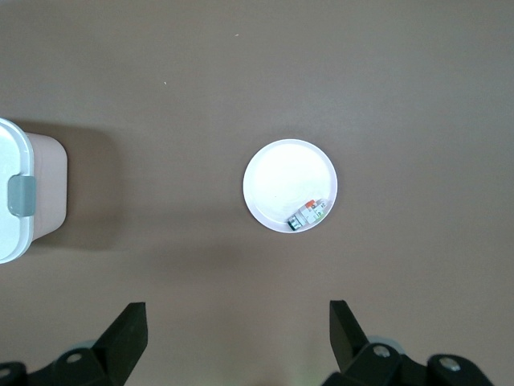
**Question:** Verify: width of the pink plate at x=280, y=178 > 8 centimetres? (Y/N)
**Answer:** Y.

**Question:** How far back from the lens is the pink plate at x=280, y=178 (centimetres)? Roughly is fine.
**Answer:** 62 centimetres.

